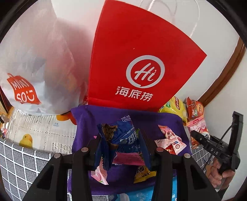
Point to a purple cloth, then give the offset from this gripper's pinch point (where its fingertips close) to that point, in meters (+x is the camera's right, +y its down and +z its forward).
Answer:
(86, 124), offset (-0.082, 0.004, 0.080)

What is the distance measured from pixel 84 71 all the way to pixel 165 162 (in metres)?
0.270

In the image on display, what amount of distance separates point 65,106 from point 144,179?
0.837ft

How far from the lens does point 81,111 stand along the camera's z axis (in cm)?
21.5

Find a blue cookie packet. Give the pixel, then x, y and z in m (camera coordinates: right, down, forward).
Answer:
(123, 136), at (0.002, 0.032, 0.102)

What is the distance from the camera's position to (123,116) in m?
0.263

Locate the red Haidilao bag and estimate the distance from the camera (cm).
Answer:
(139,61), 16.3 cm

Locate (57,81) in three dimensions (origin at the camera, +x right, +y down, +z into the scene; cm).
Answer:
(-11.9, -4.9, 14.1)

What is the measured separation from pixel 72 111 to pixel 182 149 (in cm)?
31.2

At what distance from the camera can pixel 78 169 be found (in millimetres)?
50

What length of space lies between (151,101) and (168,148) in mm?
142

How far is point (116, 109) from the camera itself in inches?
10.10

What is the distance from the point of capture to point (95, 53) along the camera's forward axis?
0.463ft

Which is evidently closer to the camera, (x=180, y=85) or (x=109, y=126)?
(x=109, y=126)

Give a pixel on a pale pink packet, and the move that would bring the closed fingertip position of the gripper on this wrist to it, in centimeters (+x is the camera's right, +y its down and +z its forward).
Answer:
[100, 174], offset (-3.5, 7.7, -0.4)

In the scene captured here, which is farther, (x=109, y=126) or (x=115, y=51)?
(x=115, y=51)

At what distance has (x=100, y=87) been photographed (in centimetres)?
20.9

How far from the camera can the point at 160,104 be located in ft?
0.886

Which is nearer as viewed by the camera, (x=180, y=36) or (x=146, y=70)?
(x=180, y=36)

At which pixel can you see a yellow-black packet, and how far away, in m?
[143,171], 0.171 m

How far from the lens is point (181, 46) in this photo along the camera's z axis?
127 millimetres

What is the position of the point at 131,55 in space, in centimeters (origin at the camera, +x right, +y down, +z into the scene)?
(1.6, -9.2, 15.0)

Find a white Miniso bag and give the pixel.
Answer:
(38, 74)
